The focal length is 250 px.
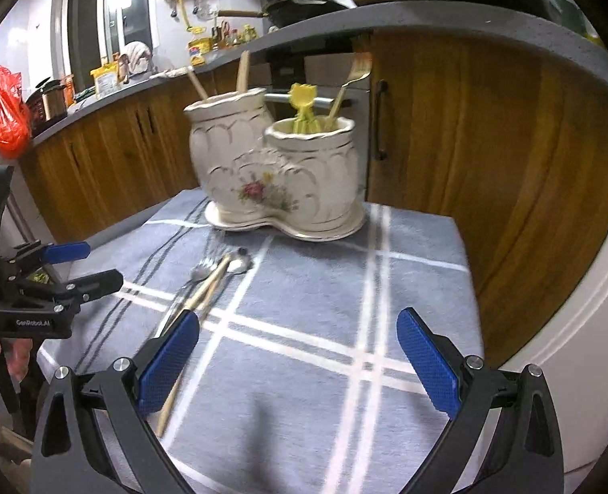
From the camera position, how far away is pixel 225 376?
0.16 meters

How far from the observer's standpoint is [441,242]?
249 mm

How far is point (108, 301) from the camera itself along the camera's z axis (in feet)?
0.67

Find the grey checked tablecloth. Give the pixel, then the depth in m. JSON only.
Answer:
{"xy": [319, 302], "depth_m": 0.205}

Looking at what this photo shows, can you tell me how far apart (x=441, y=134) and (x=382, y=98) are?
124 millimetres

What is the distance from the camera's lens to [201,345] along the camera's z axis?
17.5 centimetres

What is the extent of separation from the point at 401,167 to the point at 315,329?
0.34 m

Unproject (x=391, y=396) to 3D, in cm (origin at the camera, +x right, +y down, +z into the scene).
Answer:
(6.0, 10.1, 13.8)

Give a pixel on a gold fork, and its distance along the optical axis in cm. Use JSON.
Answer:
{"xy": [359, 72], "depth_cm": 20.3}

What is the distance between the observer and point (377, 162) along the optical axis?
438mm

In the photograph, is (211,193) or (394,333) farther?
(211,193)

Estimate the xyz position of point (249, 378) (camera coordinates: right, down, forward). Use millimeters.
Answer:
(-38, 94, 155)

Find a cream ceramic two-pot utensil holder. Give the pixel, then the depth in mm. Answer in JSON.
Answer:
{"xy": [275, 174], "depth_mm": 207}

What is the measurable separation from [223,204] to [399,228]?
0.20 meters

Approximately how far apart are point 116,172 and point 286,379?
1350 millimetres

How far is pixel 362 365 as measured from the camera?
0.16 meters

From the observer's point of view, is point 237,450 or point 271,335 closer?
point 237,450

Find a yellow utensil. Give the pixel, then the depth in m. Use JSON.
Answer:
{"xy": [305, 106], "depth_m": 0.218}

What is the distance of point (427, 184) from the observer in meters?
0.36

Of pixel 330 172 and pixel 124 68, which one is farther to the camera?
pixel 124 68

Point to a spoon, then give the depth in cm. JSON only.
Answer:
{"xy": [241, 262], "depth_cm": 23.8}

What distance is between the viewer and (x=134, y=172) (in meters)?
1.04
